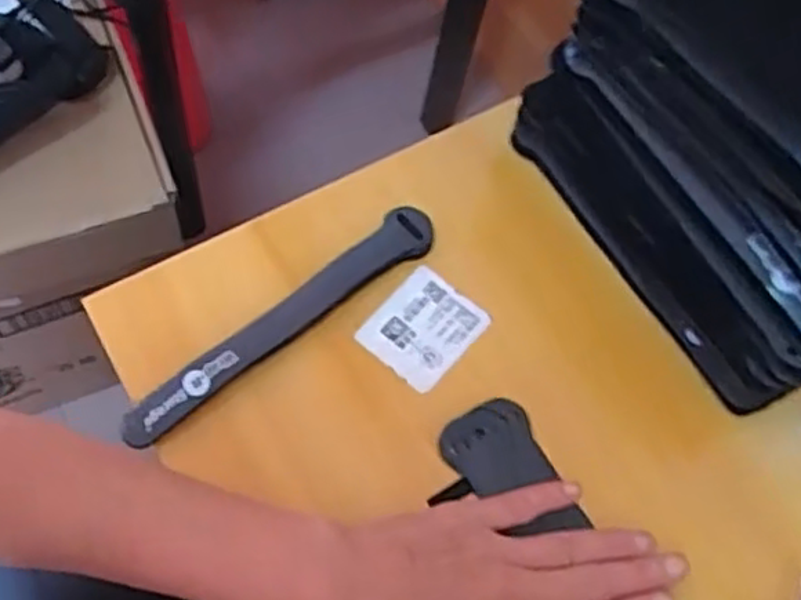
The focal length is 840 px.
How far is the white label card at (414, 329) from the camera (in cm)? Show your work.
Opposite edges: (457, 289), (386, 367)
Physical span ≈ 5.6 cm
Span in the image = sqrt((457 - 386)^2 + (367 - 289)^2) = 105 px
Distance from the camera = focal length * physical span / span in the image = 840 * 5.6 / 105 = 44.8 cm
